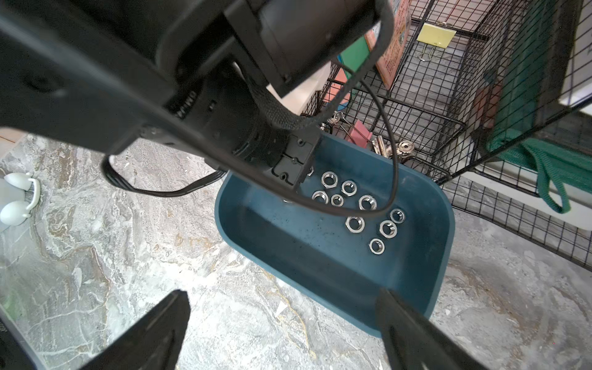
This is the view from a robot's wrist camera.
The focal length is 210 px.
The axial distance from the jaws to the silver nut seen at (356,229) is 0.16 m.
The axial distance from the jaws to the dark teal storage box seen at (301,243) is 0.16 m.
For the fingers to line up with the dark teal storage box seen at (301,243), the hand should shift 0.02 m to the right.
The horizontal offset in the image from the tool tip to the silver nut seen at (356,229) is 0.10 m to the right.
